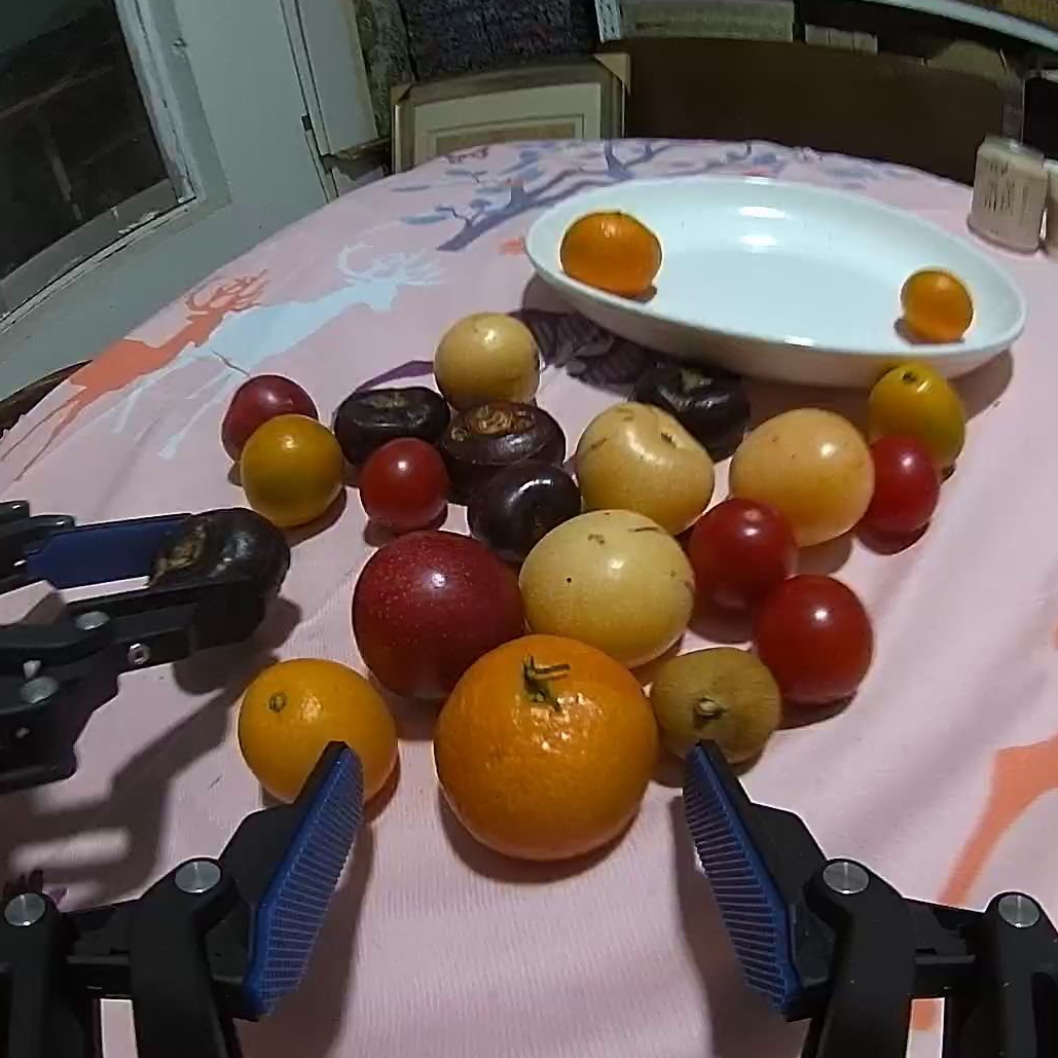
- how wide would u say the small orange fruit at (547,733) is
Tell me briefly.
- 41 mm or so.
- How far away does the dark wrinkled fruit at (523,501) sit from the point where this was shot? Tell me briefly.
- About 176 mm.
